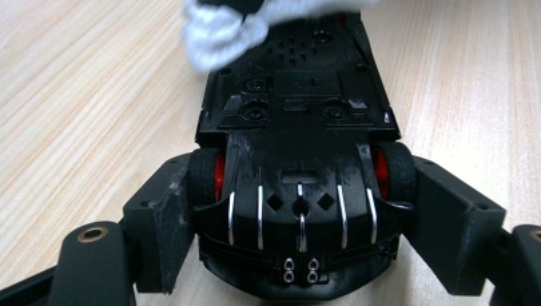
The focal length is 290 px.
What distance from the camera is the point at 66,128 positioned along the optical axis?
0.160 metres

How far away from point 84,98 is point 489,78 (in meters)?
0.220

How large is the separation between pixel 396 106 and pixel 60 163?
0.171 metres

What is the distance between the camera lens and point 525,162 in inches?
4.62

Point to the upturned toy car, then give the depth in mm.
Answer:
[298,193], 73 mm

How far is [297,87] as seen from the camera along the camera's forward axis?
0.095 meters

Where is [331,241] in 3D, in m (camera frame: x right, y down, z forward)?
(0.015, 0.022, 0.072)

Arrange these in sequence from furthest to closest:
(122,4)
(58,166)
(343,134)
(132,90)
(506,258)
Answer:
1. (122,4)
2. (132,90)
3. (58,166)
4. (343,134)
5. (506,258)

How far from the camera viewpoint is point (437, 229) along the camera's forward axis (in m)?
0.072

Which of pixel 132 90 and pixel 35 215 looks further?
pixel 132 90

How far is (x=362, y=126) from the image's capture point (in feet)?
0.276

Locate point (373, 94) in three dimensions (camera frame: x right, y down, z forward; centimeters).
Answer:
(3.3, -1.9, 9.2)

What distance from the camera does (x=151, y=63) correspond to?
0.592 feet

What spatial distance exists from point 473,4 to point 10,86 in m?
0.293

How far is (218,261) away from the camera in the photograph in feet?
0.281

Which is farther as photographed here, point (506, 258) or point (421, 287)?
point (421, 287)

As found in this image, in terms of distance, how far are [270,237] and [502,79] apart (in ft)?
0.475

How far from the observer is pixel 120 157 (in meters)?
0.145
